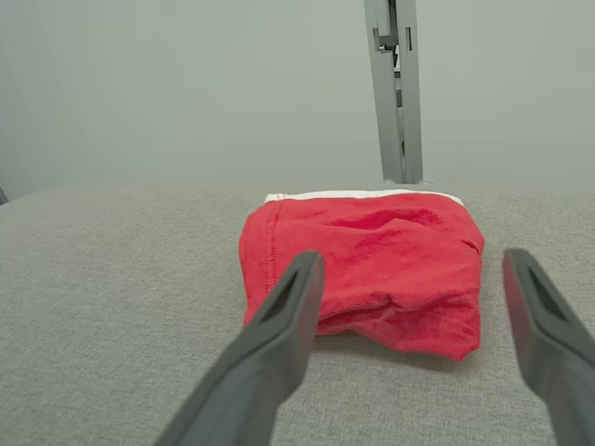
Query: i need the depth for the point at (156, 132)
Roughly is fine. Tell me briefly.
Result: 101 centimetres from the camera.
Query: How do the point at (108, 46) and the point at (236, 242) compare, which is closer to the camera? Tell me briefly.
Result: It's the point at (236, 242).
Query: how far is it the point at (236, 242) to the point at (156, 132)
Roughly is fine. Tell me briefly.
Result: Around 67 centimetres, point to point.
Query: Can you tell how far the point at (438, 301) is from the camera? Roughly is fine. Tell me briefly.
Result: Approximately 24 centimetres.
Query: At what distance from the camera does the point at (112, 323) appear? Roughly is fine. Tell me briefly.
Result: Its depth is about 36 centimetres.
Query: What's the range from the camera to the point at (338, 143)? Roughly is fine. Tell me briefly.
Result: 85 centimetres, roughly.
